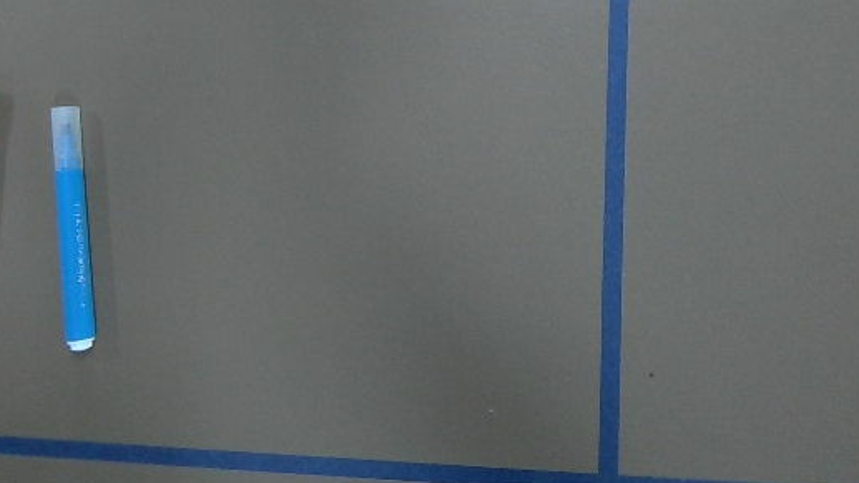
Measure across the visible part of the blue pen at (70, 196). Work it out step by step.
Physical size ≈ 13.4 cm
Edges: (65, 106), (81, 351)
Size in the image = sqrt((81 - 65)^2 + (351 - 106)^2) = 246 px
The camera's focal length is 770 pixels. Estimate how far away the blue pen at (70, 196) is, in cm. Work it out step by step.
Depth = focal length * physical size / size in the image = 770 * 13.4 / 246 = 41.9 cm
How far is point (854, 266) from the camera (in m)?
0.391
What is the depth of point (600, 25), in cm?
40.9
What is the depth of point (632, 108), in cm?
40.5
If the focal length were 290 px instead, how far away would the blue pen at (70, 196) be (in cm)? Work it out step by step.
Depth = focal length * physical size / size in the image = 290 * 13.4 / 246 = 15.8 cm
